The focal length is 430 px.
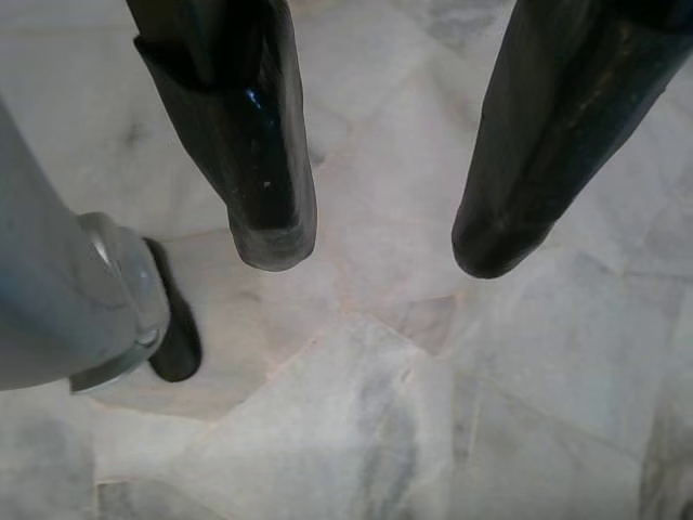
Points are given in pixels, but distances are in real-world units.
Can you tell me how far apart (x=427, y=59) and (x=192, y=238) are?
481mm

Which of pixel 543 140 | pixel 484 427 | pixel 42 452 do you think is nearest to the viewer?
pixel 543 140

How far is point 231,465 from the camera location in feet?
1.838

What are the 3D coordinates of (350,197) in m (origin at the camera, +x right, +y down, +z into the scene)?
(0.001, -0.101, 0.644)

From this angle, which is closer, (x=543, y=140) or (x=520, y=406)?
(x=543, y=140)

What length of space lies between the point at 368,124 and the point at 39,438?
0.613 meters

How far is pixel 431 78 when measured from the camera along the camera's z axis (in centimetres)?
70.5

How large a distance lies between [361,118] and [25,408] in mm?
598

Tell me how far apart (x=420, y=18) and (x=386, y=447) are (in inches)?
27.36

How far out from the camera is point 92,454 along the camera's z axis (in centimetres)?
52.6

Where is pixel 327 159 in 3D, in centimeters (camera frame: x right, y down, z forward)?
(-3.3, -15.8, 64.2)

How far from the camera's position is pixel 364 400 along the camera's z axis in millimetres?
613

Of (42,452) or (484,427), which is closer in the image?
(42,452)

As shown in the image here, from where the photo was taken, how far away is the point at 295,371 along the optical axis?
0.594m

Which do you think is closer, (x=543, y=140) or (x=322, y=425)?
(x=543, y=140)

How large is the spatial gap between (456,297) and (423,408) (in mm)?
176

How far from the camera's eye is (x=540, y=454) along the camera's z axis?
669 millimetres

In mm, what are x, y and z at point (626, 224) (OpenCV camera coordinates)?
(517, -75, 790)

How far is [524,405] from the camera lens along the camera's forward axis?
0.672 m

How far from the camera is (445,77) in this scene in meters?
0.713

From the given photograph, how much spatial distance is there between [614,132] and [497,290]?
0.661 meters

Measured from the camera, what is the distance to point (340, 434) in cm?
59.9

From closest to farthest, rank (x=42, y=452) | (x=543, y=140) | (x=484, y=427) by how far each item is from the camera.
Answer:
(x=543, y=140) → (x=42, y=452) → (x=484, y=427)
